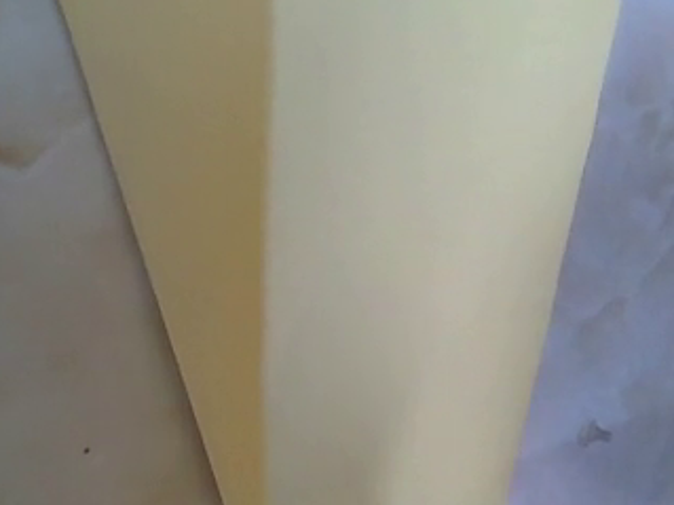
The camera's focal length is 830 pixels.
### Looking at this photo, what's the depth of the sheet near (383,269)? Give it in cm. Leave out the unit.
12.6

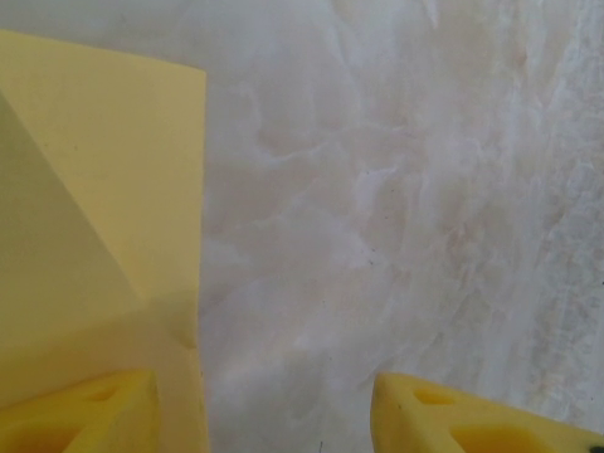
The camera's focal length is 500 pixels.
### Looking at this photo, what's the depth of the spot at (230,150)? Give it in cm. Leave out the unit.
10.3

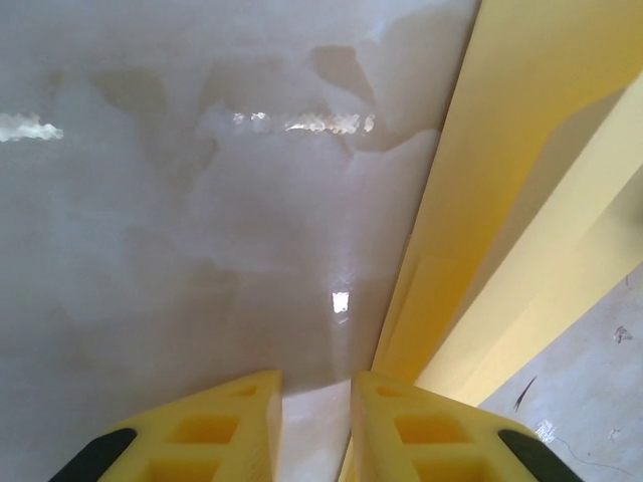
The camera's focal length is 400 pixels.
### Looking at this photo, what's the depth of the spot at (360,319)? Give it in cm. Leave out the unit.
9.6

